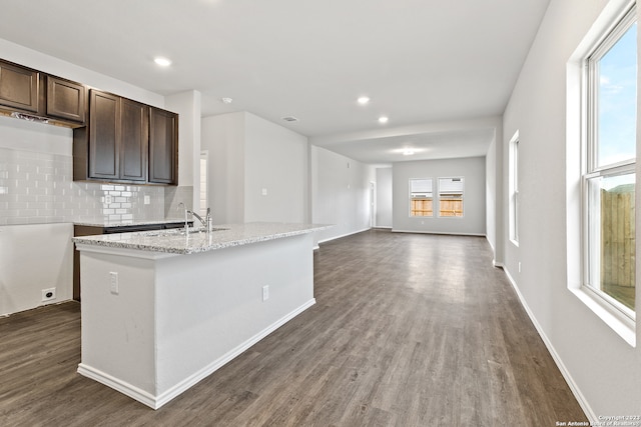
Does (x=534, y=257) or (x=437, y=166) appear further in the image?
(x=437, y=166)

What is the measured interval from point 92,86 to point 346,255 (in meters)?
5.01

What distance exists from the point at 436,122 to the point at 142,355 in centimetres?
596

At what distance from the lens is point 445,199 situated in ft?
35.4

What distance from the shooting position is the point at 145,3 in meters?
2.50

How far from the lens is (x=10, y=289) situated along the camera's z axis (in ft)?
10.4

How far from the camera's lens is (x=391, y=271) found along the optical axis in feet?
16.8

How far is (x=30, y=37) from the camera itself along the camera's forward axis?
2.99m

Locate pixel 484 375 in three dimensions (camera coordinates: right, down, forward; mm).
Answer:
(1088, 1078, 2070)

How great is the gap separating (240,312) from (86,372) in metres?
1.02

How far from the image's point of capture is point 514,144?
4.50 m

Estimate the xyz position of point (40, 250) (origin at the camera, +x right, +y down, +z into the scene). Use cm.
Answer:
(-303, 40, 338)

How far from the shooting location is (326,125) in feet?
20.8

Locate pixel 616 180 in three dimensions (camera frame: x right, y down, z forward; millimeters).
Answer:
(1549, -173, 1631)

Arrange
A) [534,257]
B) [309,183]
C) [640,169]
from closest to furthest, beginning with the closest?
[640,169] < [534,257] < [309,183]

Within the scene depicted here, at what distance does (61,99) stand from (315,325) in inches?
137

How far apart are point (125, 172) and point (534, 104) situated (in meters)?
4.58

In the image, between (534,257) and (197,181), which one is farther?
(197,181)

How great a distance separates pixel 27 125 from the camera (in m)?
3.30

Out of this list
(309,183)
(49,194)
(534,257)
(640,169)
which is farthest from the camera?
(309,183)

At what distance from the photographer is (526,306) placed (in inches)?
128

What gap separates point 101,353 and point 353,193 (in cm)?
946

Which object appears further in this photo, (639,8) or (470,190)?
(470,190)
